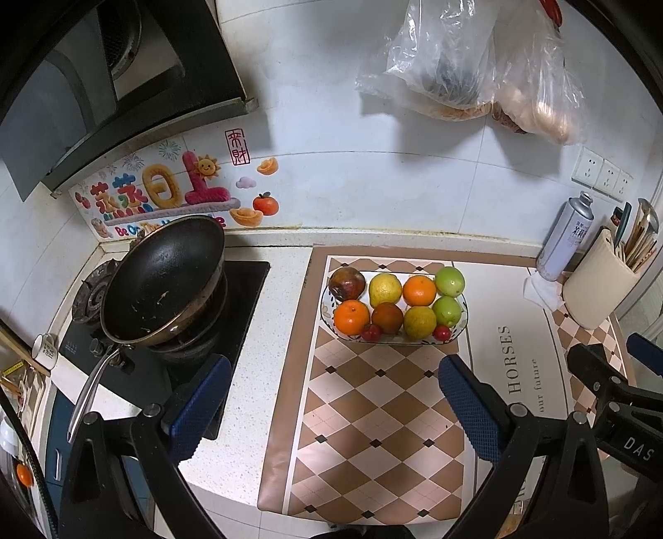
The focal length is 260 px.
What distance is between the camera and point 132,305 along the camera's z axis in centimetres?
42.7

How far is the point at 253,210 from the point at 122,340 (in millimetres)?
401

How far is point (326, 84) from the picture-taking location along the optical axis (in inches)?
12.89

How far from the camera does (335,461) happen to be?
31.1 cm

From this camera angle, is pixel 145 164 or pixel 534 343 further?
pixel 145 164

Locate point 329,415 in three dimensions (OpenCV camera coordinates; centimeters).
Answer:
(-0.5, 21.1, 36.0)

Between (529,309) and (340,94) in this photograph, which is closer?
(340,94)

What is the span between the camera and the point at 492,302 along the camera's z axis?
46.5 centimetres

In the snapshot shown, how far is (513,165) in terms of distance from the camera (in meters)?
0.377

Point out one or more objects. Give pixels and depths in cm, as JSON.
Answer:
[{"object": "white patterned fruit dish", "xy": [456, 329], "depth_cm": 41.3}, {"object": "black pan", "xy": [162, 282], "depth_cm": 48.2}]

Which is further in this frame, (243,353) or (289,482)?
(243,353)

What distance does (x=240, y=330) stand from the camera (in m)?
0.466

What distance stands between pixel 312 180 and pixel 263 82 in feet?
0.740

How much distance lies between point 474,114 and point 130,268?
0.745m

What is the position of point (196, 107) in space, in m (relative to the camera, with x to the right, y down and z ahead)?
(-0.217, -0.277, 0.290)

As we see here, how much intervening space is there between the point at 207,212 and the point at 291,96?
361 millimetres

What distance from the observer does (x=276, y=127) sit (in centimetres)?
39.8

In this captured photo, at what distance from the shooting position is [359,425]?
13.65 inches
